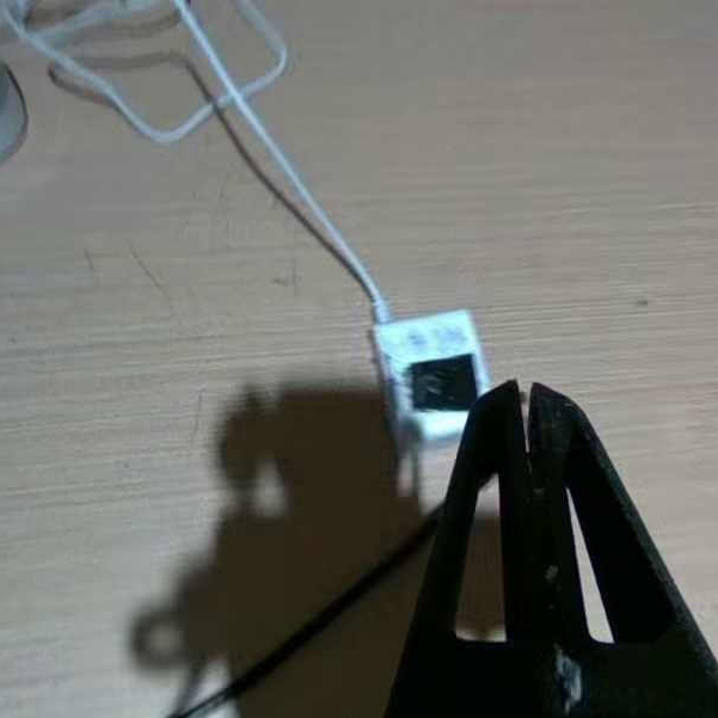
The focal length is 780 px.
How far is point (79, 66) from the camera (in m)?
0.378
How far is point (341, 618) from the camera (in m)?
0.319
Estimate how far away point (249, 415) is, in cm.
33.8
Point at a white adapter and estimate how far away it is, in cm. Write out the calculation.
Location: (427, 344)
Edges: (383, 388), (485, 367)
Size in pixels = sqrt((485 - 383)^2 + (388 - 367)^2) = 104 px
Real size: about 4.3 cm
Depth = focal length * real size / size in pixels = 780 * 4.3 / 104 = 32.2 cm
